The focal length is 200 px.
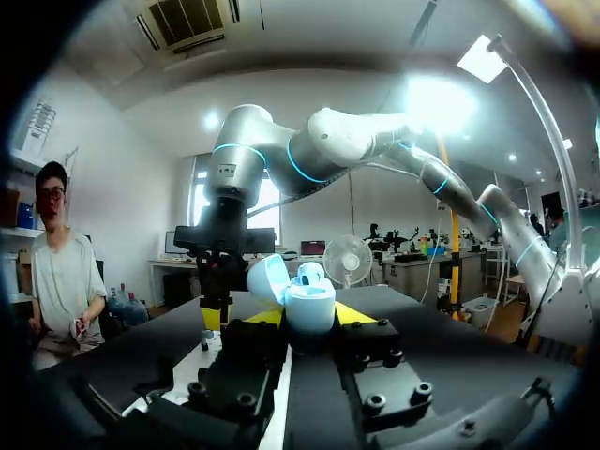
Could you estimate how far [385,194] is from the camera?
2.866m

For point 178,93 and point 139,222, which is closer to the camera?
point 178,93

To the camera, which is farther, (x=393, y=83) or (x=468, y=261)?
(x=393, y=83)

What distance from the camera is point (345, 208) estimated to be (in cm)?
287.4

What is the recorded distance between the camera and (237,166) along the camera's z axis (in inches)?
10.62

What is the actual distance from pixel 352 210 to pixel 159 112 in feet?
9.761

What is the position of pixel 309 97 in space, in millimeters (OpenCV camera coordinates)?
(11, -1501, 1896)

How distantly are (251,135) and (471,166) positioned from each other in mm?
4260

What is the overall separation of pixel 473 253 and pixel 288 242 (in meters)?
2.390

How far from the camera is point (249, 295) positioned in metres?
0.650

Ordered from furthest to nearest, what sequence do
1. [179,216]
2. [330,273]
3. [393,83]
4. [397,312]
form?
[179,216] > [393,83] > [330,273] > [397,312]

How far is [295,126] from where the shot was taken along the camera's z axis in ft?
8.031

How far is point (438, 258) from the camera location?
1.482 m

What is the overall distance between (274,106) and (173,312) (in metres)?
2.309

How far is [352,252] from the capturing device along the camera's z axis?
125.9cm

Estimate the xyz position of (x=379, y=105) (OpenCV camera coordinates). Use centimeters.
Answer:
(88.3, -155.7, 201.1)

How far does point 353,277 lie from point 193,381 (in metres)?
1.155

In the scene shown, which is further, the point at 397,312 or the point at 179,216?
the point at 179,216

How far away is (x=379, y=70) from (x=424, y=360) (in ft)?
7.444

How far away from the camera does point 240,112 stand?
0.296 metres

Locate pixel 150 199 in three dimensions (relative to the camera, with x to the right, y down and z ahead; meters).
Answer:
(-2.285, -0.436, 2.148)

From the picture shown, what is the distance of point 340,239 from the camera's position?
130.8 cm

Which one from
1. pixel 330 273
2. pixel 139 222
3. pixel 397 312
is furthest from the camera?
pixel 139 222
